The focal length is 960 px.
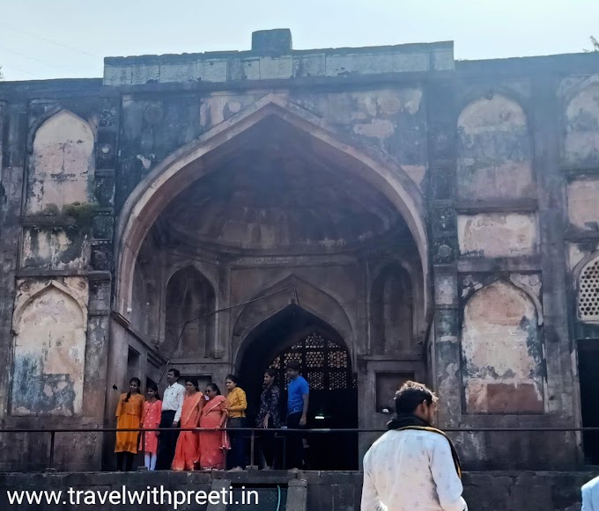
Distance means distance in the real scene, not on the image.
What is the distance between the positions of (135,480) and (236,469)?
120 centimetres

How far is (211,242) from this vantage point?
53.0 ft

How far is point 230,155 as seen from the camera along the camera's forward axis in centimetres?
1437

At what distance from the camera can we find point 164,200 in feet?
46.5

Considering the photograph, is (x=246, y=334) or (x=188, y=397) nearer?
(x=188, y=397)

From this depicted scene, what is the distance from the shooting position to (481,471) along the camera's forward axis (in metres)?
11.6

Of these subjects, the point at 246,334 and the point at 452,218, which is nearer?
the point at 452,218

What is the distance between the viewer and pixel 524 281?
1288 cm

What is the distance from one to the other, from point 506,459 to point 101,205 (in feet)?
21.4

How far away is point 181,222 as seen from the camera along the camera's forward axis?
15766 mm

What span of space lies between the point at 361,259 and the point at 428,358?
7.95ft

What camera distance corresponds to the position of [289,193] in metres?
16.0

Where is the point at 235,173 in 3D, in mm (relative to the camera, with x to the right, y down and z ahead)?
(-1017, -1305, 15344)

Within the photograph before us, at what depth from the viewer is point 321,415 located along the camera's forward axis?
16812 millimetres

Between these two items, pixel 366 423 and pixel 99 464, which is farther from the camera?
pixel 366 423

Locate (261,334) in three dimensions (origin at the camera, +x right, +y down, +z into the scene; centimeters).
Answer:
(-66, 137, 1661)

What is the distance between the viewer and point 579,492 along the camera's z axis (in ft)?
36.4

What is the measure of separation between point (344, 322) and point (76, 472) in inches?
232

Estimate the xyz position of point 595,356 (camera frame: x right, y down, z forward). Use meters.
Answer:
(4.41, 1.51, 14.34)

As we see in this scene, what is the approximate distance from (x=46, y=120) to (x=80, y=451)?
4.91m

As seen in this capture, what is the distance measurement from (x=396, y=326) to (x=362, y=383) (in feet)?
3.58
